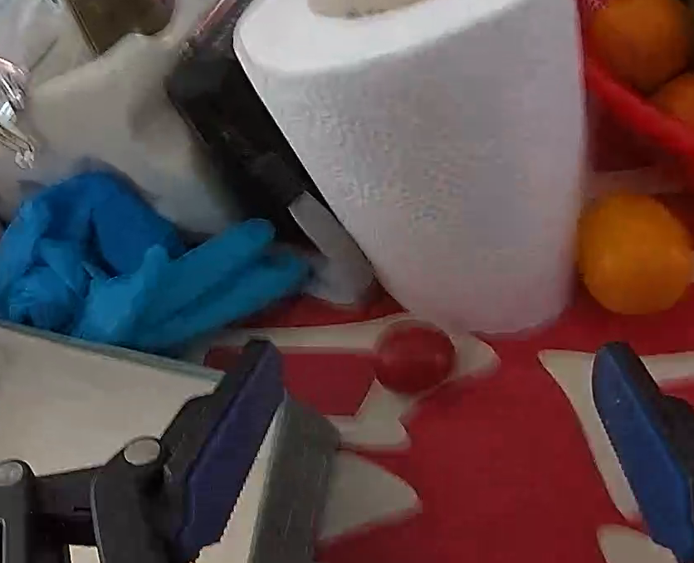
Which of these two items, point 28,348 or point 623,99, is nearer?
point 623,99

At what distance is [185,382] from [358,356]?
0.185ft

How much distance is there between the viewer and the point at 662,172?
15.5cm

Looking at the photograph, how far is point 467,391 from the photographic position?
14.6 cm

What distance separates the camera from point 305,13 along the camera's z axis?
0.325 ft

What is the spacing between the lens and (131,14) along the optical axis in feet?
0.462

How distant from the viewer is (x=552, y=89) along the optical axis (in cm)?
9.4

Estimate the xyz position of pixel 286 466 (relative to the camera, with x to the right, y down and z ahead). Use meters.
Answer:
(-0.016, 0.047, 0.123)

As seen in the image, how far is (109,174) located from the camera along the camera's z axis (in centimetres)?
17.8

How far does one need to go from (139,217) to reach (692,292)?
19.7 centimetres

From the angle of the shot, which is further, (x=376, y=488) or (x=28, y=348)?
(x=28, y=348)

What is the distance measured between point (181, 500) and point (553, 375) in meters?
0.107

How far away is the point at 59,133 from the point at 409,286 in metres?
0.138

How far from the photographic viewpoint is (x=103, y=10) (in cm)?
13.3

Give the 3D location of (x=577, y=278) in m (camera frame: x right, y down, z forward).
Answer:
(0.069, 0.000, 0.143)

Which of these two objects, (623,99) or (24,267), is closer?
(623,99)

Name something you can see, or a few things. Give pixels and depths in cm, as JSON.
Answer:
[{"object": "paper towel roll", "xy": [442, 124], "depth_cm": 9.3}, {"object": "small red tomato", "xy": [414, 356], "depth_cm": 14.0}, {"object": "yellow-orange fruit", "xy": [632, 253], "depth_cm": 11.7}, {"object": "grey-edged open box", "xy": [60, 398], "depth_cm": 20.3}]

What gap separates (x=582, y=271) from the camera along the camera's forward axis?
132 mm
